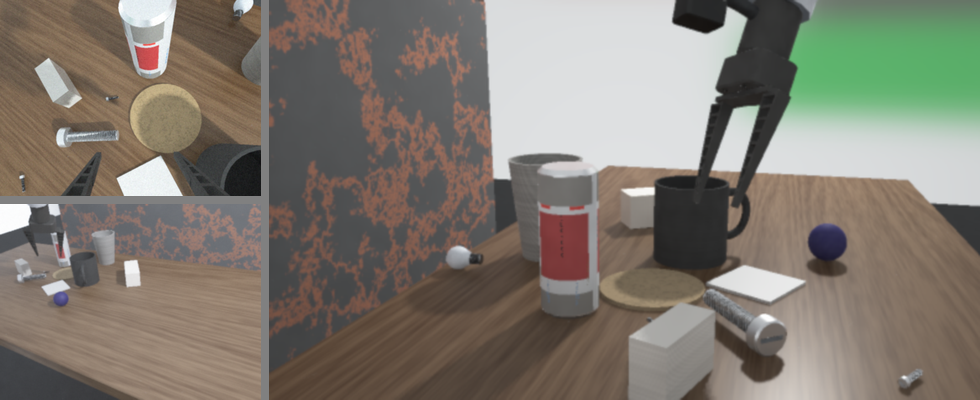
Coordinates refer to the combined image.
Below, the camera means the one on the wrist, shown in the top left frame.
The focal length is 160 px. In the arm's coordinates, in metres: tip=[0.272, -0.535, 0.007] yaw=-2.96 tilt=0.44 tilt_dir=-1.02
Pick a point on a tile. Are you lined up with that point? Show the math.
Tile: pixel (152, 189)
Spot straight below the gripper: (143, 148)
Gap right in the picture ~ 0.009 m
Gap up in the picture ~ -0.054 m
Picture right, in the arm's axes = (cos(yaw), sin(yaw)) = (cos(-2.96), sin(-2.96)) = (-0.984, -0.181)
Picture up, in the arm's axes = (-sin(yaw), cos(yaw)) = (0.181, -0.984)
Move = gap right * picture right + gap up * picture up = 0.009 * (-0.984, -0.181) + (-0.054) * (0.181, -0.984) = (-0.019, 0.052) m
Goal = tip + move = (0.272, -0.535) + (-0.019, 0.052) = (0.253, -0.483) m
Length of the move = sqrt((-0.019)**2 + 0.052**2) = 0.055 m
Lined up (within 0.02 m)? 0.055 >= 0.02, so no
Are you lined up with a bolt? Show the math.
Bolt: pixel (110, 98)
Spot straight below the gripper: (143, 148)
Gap right in the picture ~ -0.051 m
Gap up in the picture ~ 0.080 m
Picture right, in the arm's axes = (cos(yaw), sin(yaw)) = (cos(-2.96), sin(-2.96)) = (-0.984, -0.181)
Picture up, in the arm's axes = (-sin(yaw), cos(yaw)) = (0.181, -0.984)
Move = gap right * picture right + gap up * picture up = -0.051 * (-0.984, -0.181) + 0.080 * (0.181, -0.984) = (0.065, -0.069) m
Goal = tip + move = (0.272, -0.535) + (0.065, -0.069) = (0.337, -0.604) m
Length of the move = sqrt(0.065**2 + (-0.069)**2) = 0.095 m
Lined up (within 0.02 m)? 0.095 >= 0.02, so no
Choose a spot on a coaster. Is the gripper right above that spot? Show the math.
Coaster: pixel (165, 118)
Spot straight below the gripper: (143, 148)
Gap right in the picture ~ 0.035 m
Gap up in the picture ~ 0.044 m
Picture right, in the arm's axes = (cos(yaw), sin(yaw)) = (cos(-2.96), sin(-2.96)) = (-0.984, -0.181)
Picture up, in the arm's axes = (-sin(yaw), cos(yaw)) = (0.181, -0.984)
Move = gap right * picture right + gap up * picture up = 0.035 * (-0.984, -0.181) + 0.044 * (0.181, -0.984) = (-0.026, -0.050) m
Goal = tip + move = (0.272, -0.535) + (-0.026, -0.050) = (0.246, -0.585) m
Length of the move = sqrt((-0.026)**2 + (-0.050)**2) = 0.056 m
Lined up (within 0.02 m)? 0.056 >= 0.02, so no
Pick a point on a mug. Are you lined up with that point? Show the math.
Mug: pixel (244, 174)
Spot straight below the gripper: (143, 148)
Gap right in the picture ~ 0.127 m
Gap up in the picture ~ -0.030 m
Picture right, in the arm's axes = (cos(yaw), sin(yaw)) = (cos(-2.96), sin(-2.96)) = (-0.984, -0.181)
Picture up, in the arm's axes = (-sin(yaw), cos(yaw)) = (0.181, -0.984)
Move = gap right * picture right + gap up * picture up = 0.127 * (-0.984, -0.181) + (-0.030) * (0.181, -0.984) = (-0.130, 0.007) m
Goal = tip + move = (0.272, -0.535) + (-0.130, 0.007) = (0.142, -0.528) m
Length of the move = sqrt((-0.130)**2 + 0.007**2) = 0.130 m
Lined up (within 0.02 m)? 0.130 >= 0.02, so no
